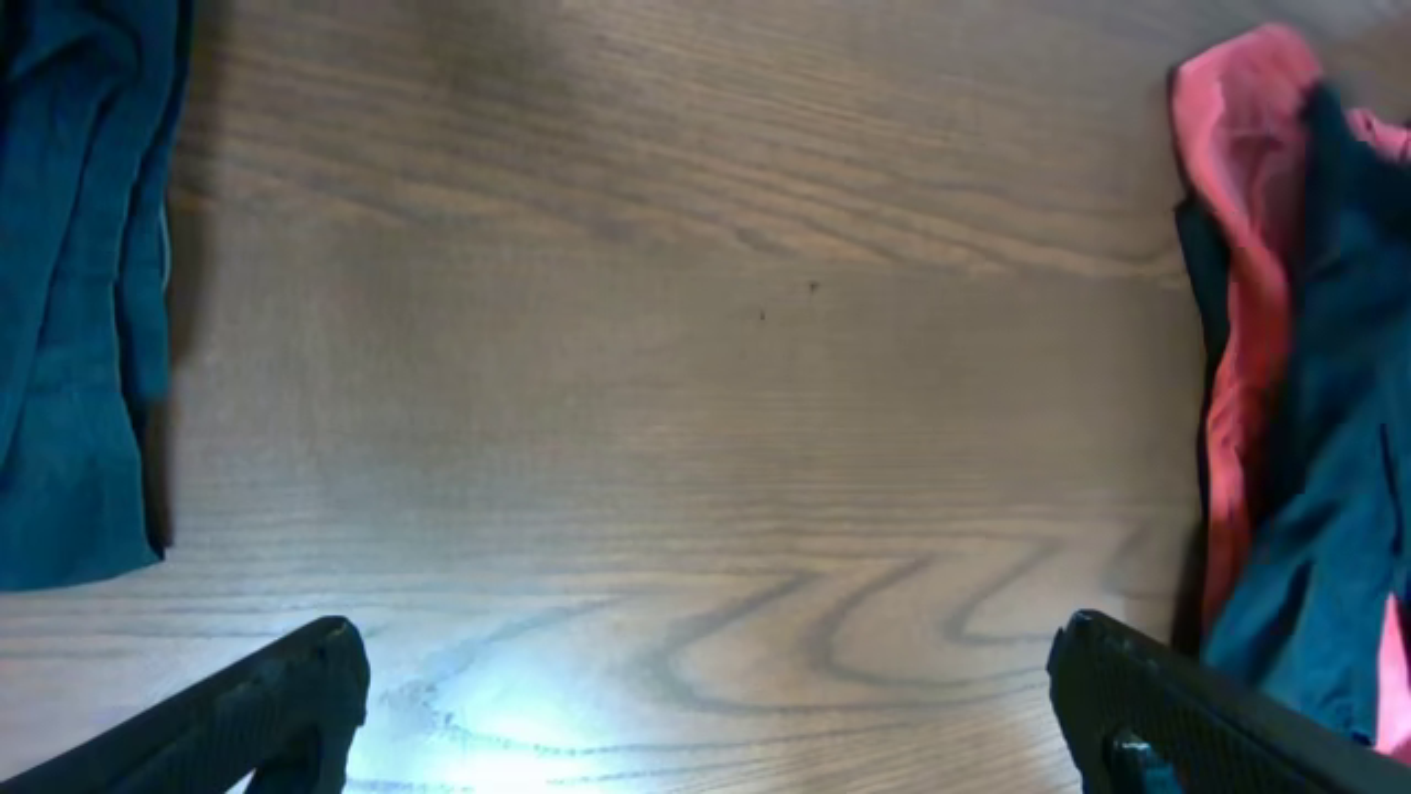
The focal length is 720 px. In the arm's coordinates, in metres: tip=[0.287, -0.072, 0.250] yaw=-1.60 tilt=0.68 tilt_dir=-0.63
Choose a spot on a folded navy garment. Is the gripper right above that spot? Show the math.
Folded navy garment: at (78, 287)
Going straight down, the gripper lands at: (474, 514)
Offset right in the image ~ -0.133 m
Offset up in the image ~ 0.079 m
Image right, in the arm's axes = (cos(yaw), sin(yaw)) = (cos(-1.60), sin(-1.60)) = (-0.029, -1.000)
Image up, in the arm's axes = (-sin(yaw), cos(yaw)) = (1.000, -0.029)
Move = offset right * image right + offset up * image up = -0.133 * (-0.029, -1.000) + 0.079 * (1.000, -0.029) = (0.083, 0.131) m
Goal = tip + move = (0.287, -0.072) + (0.083, 0.131) = (0.370, 0.059) m
Length of the move = sqrt(0.083**2 + 0.131**2) = 0.155 m
Lined up (within 0.02 m)? 0.155 >= 0.02, so no
